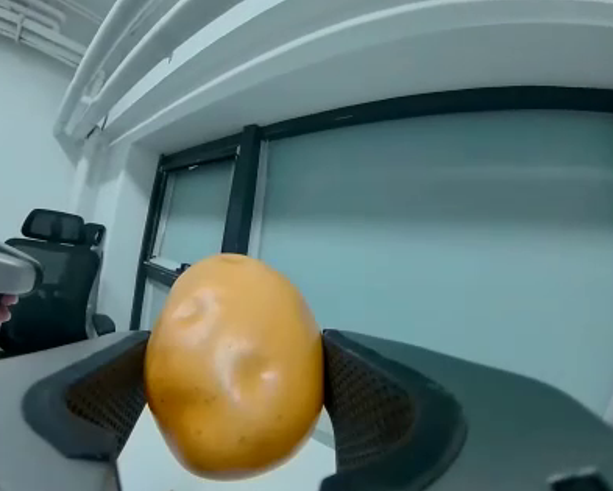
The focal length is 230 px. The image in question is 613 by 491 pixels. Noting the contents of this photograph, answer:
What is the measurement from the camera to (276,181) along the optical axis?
112.9 cm

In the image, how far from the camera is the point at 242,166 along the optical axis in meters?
1.109

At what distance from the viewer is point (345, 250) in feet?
3.140

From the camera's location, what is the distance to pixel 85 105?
1.229m

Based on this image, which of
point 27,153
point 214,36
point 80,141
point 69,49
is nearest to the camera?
point 214,36

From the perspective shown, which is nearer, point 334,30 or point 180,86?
point 334,30

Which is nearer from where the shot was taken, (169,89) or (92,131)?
(169,89)

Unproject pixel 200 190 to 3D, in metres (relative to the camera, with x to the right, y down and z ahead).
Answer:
(-0.678, -0.352, 1.390)

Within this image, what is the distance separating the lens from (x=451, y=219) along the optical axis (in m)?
0.797

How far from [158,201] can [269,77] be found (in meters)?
1.301

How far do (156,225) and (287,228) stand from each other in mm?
1128

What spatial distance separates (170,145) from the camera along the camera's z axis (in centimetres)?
136.9

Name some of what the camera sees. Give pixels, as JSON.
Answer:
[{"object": "potato", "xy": [234, 365]}]

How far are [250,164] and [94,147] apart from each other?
1717mm

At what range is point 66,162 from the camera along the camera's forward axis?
148.7cm

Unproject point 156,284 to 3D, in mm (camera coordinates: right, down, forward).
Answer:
(-1085, 320, 1512)

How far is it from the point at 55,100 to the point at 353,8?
9.238ft

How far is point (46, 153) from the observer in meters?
1.278
